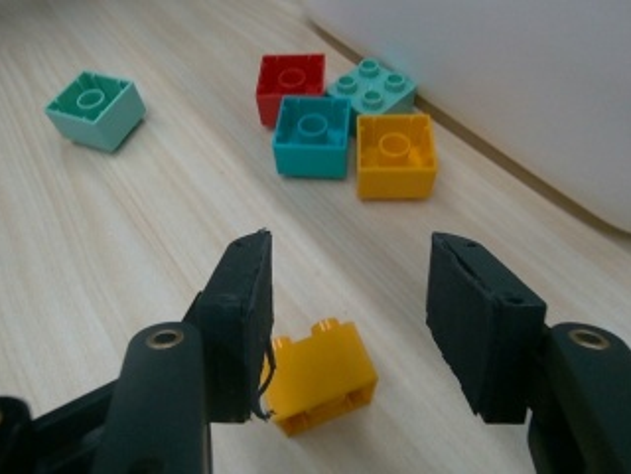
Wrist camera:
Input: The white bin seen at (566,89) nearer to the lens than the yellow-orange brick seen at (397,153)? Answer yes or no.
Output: Yes
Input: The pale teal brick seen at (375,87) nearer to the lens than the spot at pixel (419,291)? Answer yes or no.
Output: No
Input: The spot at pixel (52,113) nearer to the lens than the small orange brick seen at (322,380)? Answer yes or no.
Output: No
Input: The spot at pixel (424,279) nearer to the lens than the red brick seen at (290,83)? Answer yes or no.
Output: Yes
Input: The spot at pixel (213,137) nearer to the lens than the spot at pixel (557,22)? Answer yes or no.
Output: No
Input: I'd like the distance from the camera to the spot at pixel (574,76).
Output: Looks like 14.0cm.
